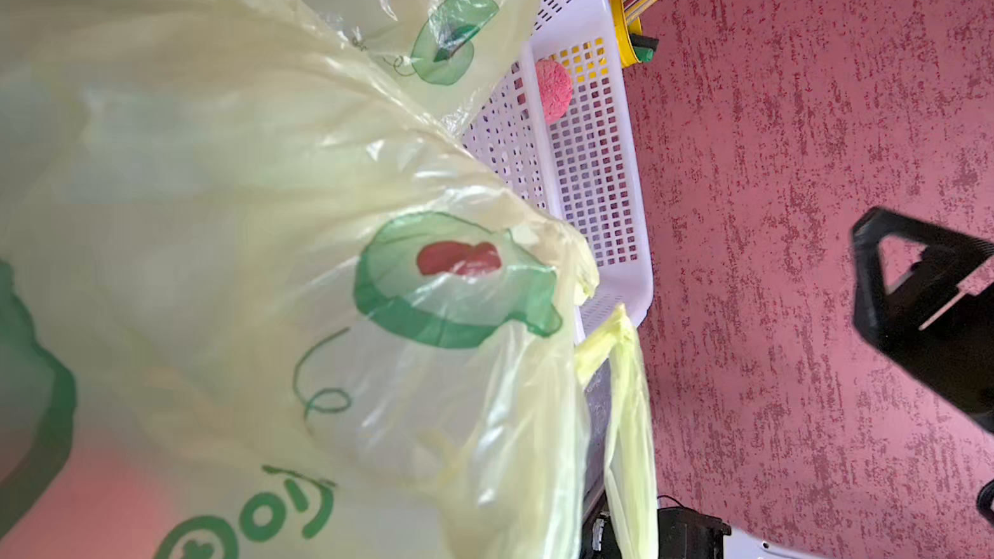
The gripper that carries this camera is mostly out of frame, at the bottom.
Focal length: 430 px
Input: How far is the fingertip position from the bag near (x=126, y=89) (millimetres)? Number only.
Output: 108
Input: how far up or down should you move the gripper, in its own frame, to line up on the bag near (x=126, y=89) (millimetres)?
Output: up 85
